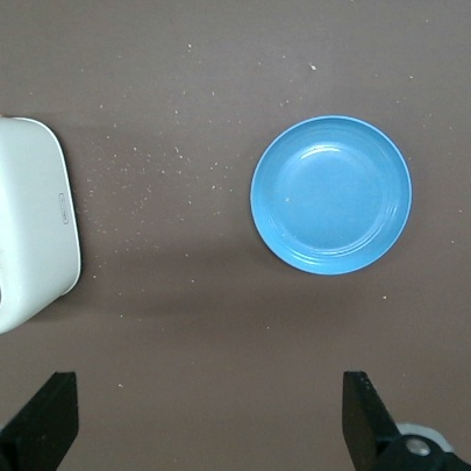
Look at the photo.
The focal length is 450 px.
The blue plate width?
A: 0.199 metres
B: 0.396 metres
A
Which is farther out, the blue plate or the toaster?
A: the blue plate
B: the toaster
A
